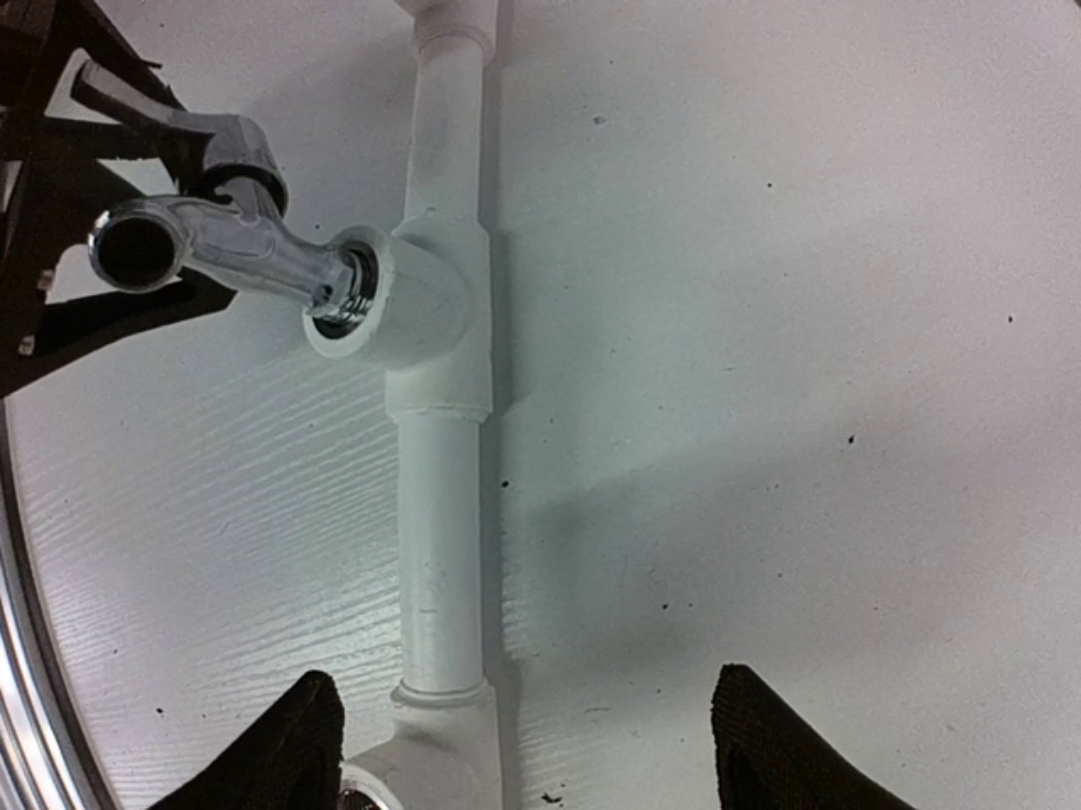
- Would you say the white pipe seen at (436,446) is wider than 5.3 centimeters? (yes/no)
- No.
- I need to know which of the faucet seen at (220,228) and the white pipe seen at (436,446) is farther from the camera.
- The white pipe.
